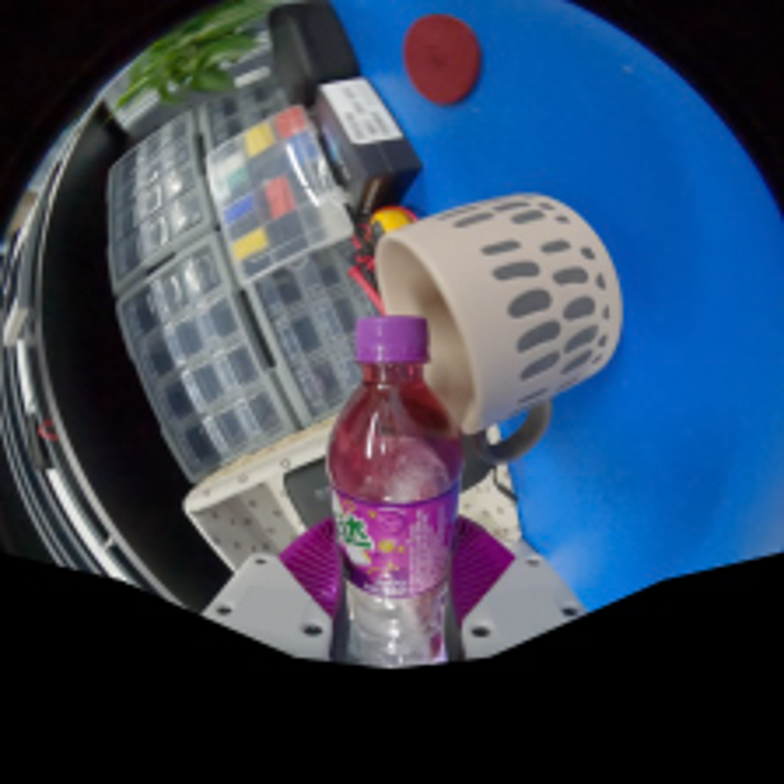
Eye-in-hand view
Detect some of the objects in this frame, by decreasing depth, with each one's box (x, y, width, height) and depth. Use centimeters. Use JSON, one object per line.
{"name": "clear plastic organizer box", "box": [245, 242, 133, 182], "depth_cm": 33.6}
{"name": "clear plastic organizer box", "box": [119, 234, 179, 249], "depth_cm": 32.5}
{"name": "clear plastic organizer box", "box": [206, 105, 148, 182], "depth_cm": 24.9}
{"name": "beige mug", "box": [374, 192, 249, 274], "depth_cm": 8.8}

